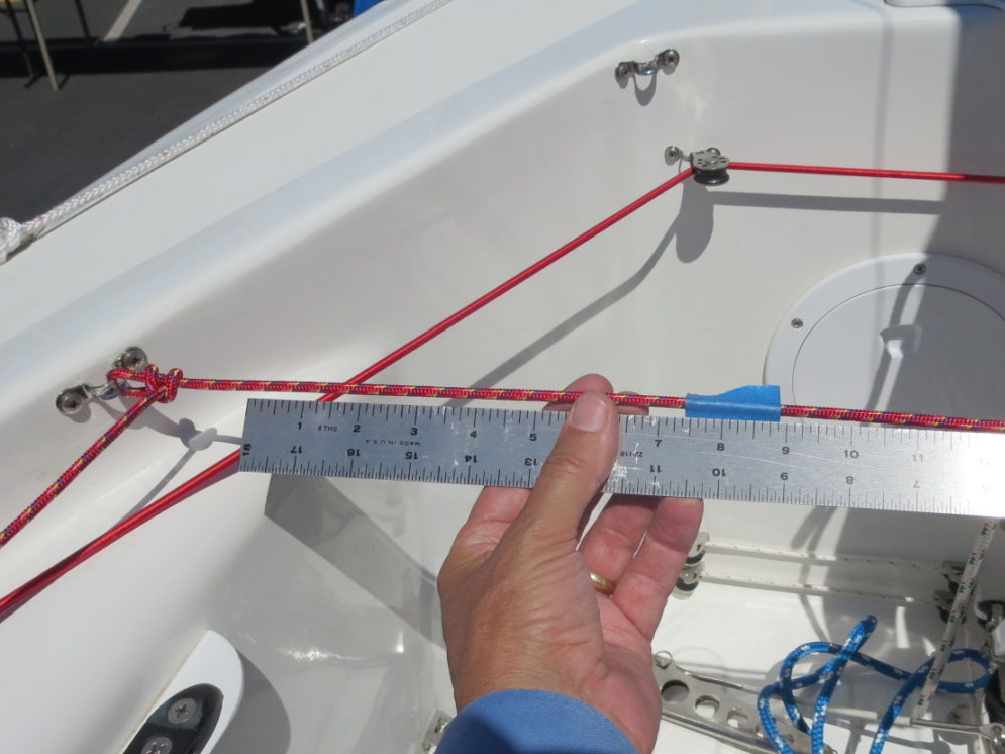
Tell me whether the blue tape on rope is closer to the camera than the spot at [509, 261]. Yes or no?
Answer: Yes.
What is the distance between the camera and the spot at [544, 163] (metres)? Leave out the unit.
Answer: 0.569
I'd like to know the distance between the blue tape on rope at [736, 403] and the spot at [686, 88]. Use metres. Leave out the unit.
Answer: 0.230
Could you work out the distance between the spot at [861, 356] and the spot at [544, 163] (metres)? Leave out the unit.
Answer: 0.247
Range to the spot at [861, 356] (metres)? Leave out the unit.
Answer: 0.684
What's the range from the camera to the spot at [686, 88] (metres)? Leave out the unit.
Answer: 0.608
